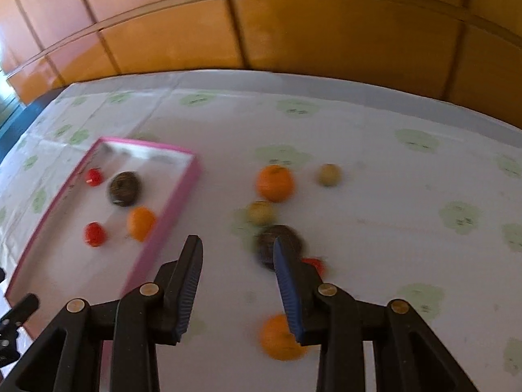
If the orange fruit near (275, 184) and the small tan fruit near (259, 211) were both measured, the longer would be the orange fruit.
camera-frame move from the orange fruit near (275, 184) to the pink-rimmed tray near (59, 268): 27.1 centimetres left, 11.3 centimetres down and 0.5 centimetres forward
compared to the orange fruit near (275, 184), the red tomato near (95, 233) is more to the left in this shot.
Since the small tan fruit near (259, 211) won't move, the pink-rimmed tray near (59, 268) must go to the right in the image to meet it.
